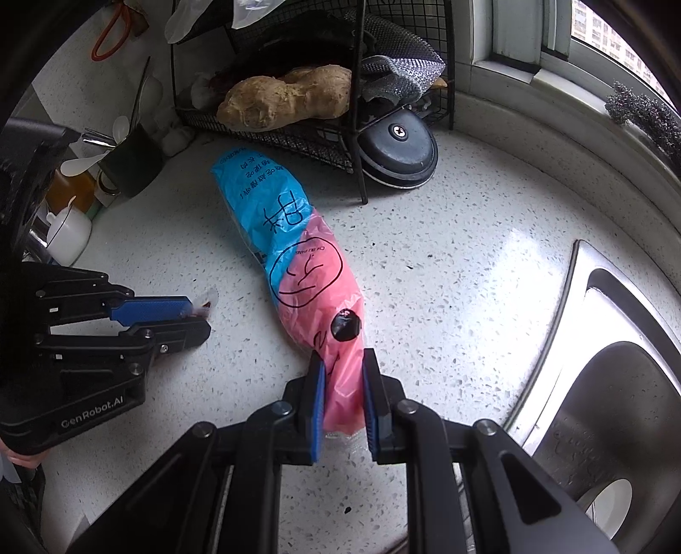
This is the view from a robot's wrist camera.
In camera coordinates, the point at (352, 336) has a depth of 11.5 cm.
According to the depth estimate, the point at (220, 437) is 6.1 cm from the camera.
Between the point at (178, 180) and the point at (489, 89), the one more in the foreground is the point at (489, 89).
